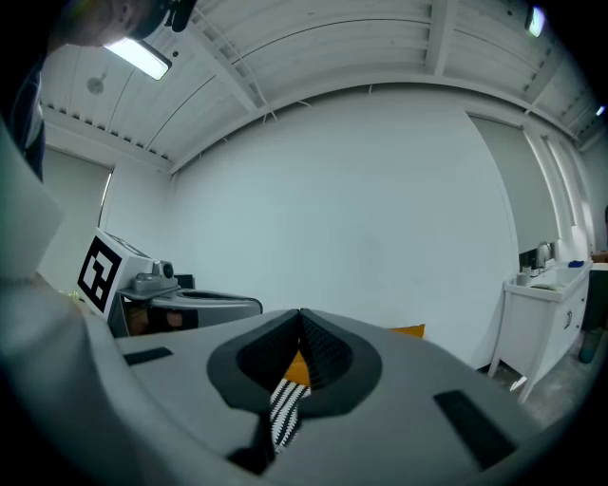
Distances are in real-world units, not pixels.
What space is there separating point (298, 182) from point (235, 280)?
1036 mm

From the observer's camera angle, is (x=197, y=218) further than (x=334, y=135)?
Yes

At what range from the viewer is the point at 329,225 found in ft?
3.246

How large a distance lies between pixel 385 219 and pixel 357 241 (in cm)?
23.8

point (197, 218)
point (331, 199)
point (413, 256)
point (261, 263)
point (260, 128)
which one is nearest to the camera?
point (413, 256)

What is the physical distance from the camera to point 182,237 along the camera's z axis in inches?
64.93

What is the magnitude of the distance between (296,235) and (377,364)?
1.027 metres

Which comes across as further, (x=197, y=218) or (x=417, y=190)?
(x=197, y=218)

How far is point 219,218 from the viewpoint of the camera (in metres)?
1.397

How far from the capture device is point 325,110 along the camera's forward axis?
1104 millimetres

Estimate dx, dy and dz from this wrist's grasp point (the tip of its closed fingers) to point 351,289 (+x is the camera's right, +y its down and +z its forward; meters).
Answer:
(0.350, 0.268, 0.776)

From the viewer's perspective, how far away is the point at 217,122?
50.83 inches

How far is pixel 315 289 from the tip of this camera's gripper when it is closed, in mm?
913

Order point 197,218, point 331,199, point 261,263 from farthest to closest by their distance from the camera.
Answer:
point 197,218, point 261,263, point 331,199

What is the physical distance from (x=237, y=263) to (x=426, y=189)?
5.310 ft

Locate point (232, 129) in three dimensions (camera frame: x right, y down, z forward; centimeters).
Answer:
(-80.5, -133.7, 135.2)

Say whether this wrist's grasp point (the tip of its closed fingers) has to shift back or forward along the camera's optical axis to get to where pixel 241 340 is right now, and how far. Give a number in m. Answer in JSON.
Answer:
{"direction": "back", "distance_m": 0.047}

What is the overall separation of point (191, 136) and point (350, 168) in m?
2.094

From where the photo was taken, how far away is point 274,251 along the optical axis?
1118 mm

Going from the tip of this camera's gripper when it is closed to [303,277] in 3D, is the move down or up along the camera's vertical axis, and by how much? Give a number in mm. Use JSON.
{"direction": "down", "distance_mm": 209}

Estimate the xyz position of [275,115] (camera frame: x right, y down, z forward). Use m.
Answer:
(-0.273, -1.446, 1.310)

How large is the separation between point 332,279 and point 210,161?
2091 millimetres

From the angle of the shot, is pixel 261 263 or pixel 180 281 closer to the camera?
pixel 261 263

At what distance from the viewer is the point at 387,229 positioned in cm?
84.9

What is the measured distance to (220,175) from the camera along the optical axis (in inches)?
58.42

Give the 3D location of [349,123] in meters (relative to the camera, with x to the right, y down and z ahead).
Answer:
(0.433, -1.034, 1.009)

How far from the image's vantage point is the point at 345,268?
0.917 meters
